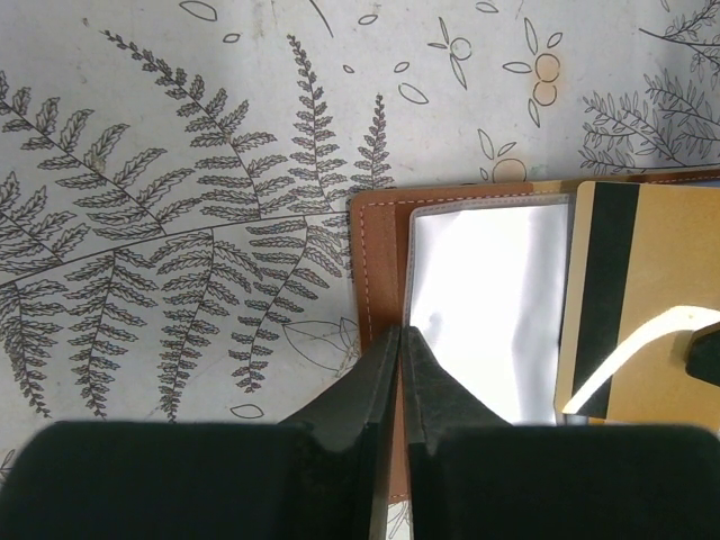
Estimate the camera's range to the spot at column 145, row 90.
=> 12.6 cm
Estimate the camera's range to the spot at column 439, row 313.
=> 15.4 cm
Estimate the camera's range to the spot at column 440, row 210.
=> 14.7 cm
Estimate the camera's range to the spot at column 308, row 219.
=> 14.1 cm
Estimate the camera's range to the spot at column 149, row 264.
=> 13.3 cm
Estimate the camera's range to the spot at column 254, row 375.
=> 14.6 cm
